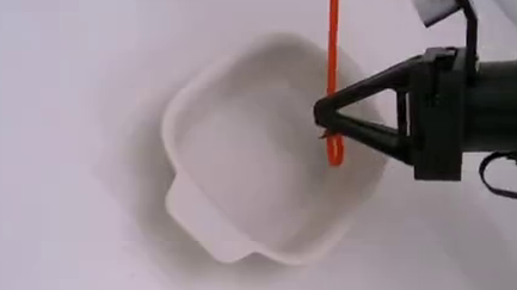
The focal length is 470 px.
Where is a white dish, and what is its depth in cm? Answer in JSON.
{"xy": [242, 172], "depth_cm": 34.9}
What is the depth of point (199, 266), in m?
0.304
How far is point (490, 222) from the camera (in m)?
0.511
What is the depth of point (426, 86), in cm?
27.0
